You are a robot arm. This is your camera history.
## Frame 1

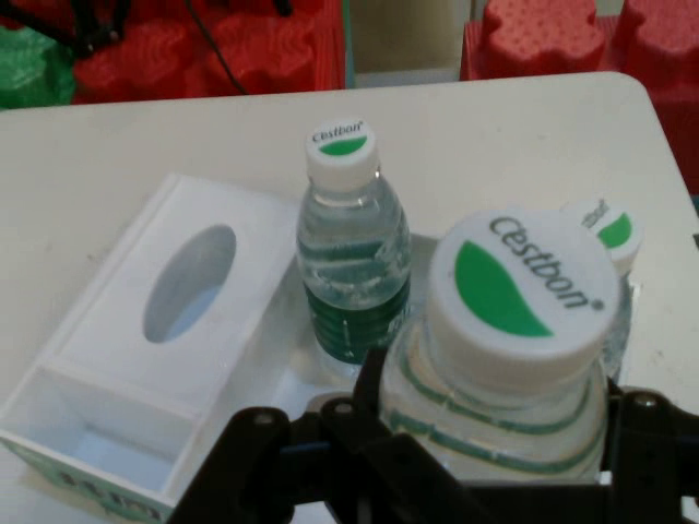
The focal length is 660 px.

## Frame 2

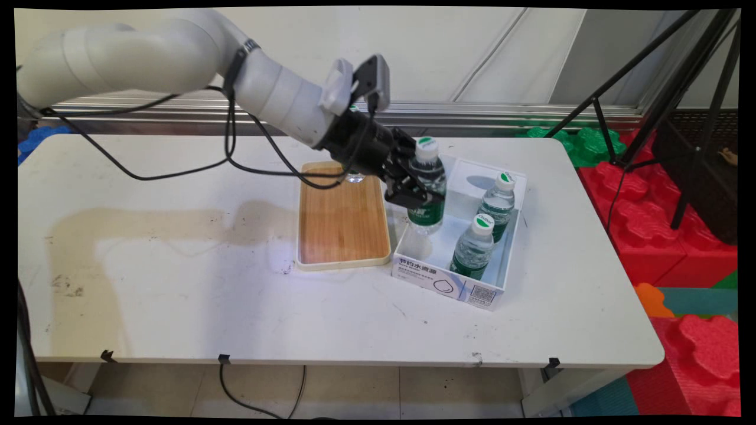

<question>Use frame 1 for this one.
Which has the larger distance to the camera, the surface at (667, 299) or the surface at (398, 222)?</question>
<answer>the surface at (667, 299)</answer>
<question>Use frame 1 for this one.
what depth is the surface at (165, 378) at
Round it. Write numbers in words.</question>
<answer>thirty-five centimetres</answer>
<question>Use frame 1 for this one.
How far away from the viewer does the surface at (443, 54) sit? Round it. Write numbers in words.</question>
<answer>one hundred forty-eight centimetres</answer>
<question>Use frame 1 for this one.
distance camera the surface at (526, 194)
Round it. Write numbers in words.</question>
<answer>fifty-one centimetres</answer>
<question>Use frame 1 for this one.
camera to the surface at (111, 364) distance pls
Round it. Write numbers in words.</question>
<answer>thirty-six centimetres</answer>
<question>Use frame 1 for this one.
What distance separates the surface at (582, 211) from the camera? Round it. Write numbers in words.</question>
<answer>twenty-five centimetres</answer>
